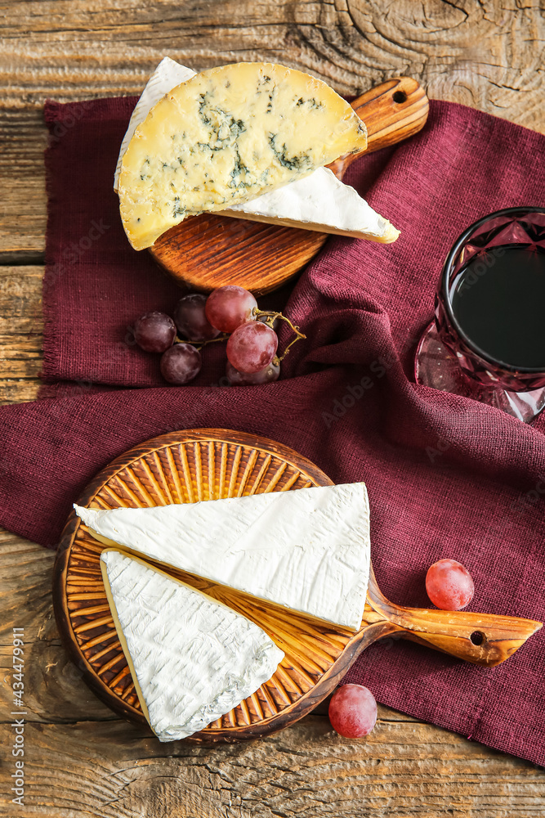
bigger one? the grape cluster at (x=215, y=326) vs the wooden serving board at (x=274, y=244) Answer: wooden serving board
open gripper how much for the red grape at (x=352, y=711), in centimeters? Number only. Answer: 2.3
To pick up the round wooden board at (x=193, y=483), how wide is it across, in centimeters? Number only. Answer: 13.7
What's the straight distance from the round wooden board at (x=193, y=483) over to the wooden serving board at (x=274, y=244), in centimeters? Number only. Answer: 12.6
